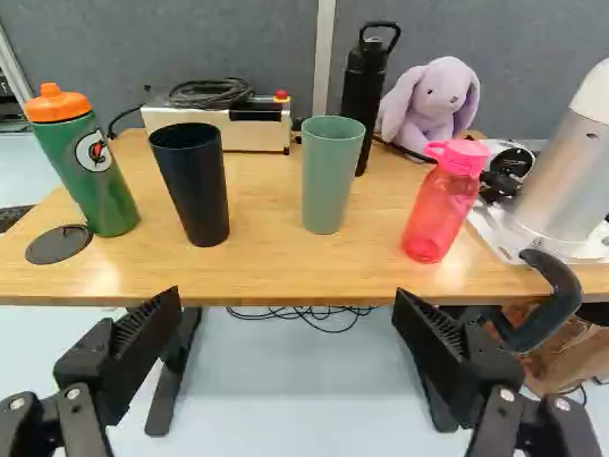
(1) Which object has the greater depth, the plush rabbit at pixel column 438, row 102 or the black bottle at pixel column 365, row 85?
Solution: The plush rabbit.
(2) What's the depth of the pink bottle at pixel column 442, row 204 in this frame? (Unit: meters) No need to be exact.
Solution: 0.34 meters.
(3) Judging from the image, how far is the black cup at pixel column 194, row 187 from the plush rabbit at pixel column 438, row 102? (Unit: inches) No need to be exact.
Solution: 21 inches.
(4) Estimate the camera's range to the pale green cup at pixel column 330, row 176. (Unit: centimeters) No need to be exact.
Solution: 38 centimeters.
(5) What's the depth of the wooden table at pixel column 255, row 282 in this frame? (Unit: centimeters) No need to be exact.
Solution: 38 centimeters.
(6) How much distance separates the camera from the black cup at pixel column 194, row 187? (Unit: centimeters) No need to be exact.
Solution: 36 centimeters.
